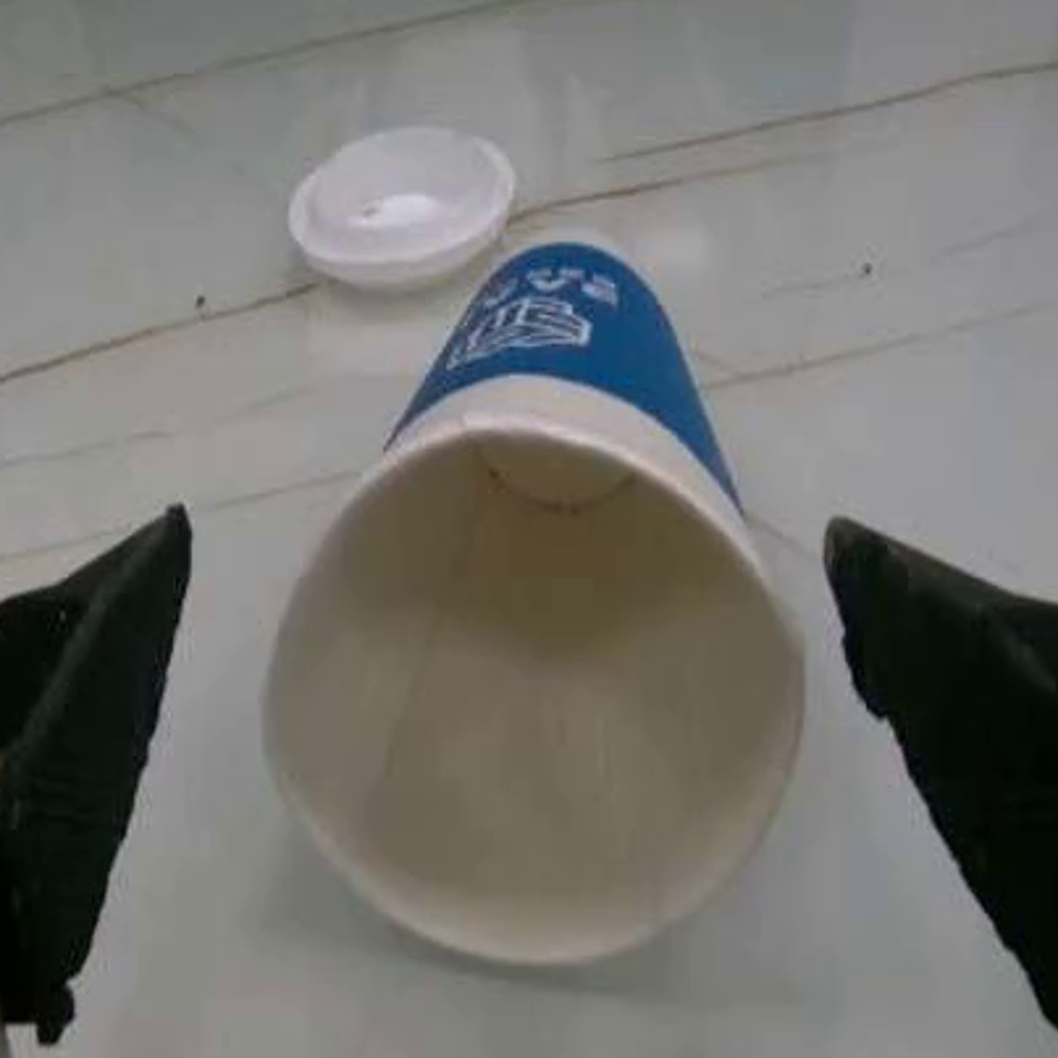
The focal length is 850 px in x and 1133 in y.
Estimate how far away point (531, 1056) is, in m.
0.149
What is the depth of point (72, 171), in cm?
46.6
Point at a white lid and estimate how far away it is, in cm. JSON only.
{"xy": [405, 206], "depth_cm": 37.7}
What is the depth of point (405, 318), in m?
0.317
